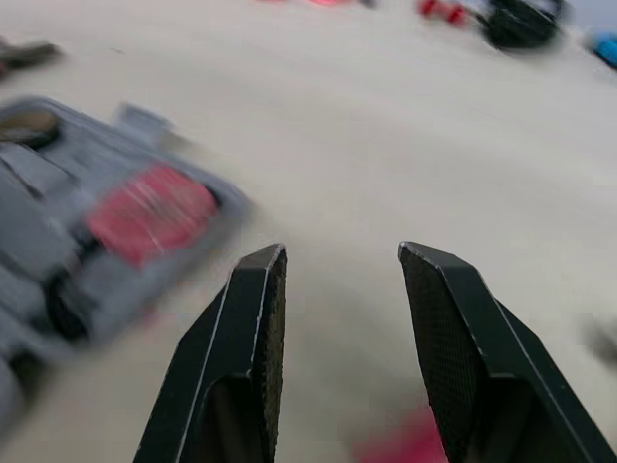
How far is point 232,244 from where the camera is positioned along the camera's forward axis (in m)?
0.22

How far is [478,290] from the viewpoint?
69mm

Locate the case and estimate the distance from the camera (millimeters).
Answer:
(75, 243), 206 millimeters

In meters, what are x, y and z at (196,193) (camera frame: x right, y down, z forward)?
(-0.064, -0.022, 0.224)

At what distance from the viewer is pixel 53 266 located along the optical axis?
0.19 m

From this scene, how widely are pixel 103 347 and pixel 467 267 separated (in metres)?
0.16

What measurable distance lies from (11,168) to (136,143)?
75 mm

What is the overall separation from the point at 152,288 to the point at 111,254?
3.4cm

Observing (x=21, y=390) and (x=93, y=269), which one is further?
(x=93, y=269)

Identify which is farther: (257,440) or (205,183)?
(205,183)

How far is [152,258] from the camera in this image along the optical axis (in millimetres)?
196

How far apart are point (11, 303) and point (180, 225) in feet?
0.27

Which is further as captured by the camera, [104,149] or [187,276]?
[104,149]

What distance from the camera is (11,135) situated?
0.832 ft

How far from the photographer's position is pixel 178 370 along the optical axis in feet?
0.20

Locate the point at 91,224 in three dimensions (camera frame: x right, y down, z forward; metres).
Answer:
(-0.116, -0.004, 0.207)

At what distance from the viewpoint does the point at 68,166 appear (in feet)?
0.82

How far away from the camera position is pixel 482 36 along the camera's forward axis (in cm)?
49.6
